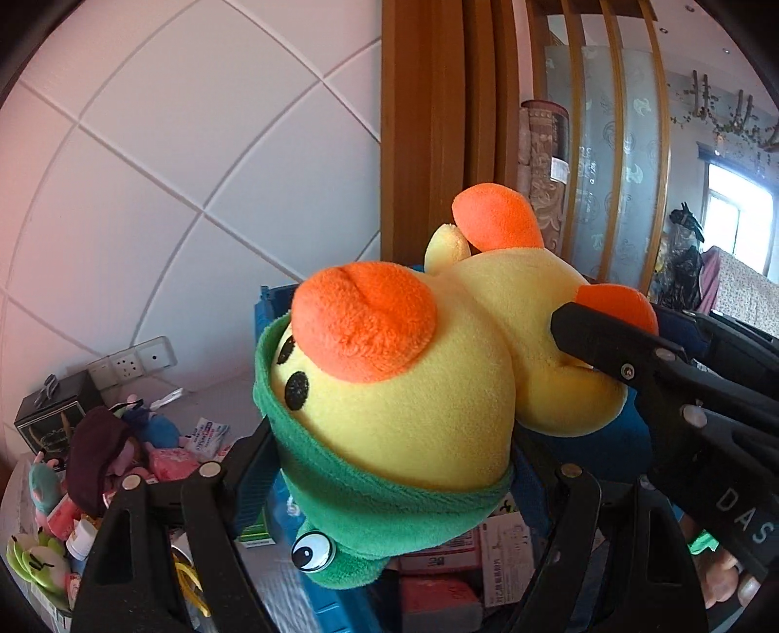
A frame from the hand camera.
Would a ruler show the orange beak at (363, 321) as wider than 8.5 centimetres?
no
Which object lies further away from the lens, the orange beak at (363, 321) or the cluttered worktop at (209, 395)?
the cluttered worktop
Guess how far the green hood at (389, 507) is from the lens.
~7.7 centimetres
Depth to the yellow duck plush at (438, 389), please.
~8.1 centimetres
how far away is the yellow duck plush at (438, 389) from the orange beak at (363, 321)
~2.8 centimetres
